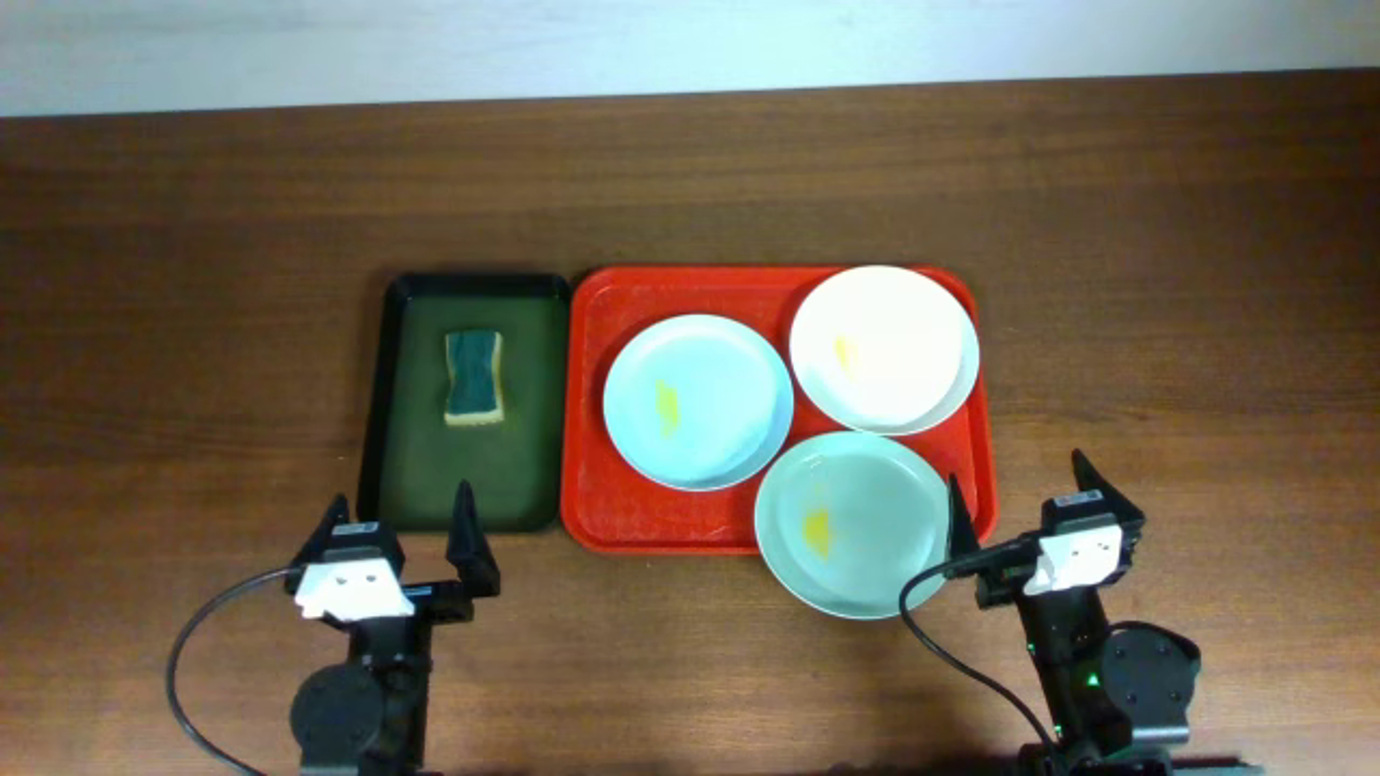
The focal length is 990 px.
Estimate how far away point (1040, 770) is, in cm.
67.4
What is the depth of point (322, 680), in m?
0.605
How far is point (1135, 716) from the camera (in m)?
0.586
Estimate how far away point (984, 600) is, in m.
0.729
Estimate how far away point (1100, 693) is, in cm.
60.9
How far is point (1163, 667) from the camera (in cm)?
60.0
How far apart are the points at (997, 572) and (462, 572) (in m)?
0.385
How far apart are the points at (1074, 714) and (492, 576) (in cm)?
42.2
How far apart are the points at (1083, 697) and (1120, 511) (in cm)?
14.6
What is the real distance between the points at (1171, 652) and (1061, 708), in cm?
9.8
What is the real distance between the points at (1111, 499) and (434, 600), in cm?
49.4
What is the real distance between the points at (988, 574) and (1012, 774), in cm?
15.0
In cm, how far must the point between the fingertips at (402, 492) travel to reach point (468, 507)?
5.6
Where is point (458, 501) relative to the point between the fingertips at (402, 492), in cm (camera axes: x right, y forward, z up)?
5.0, -2.7, -0.4
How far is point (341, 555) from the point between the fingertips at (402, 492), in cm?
6.7
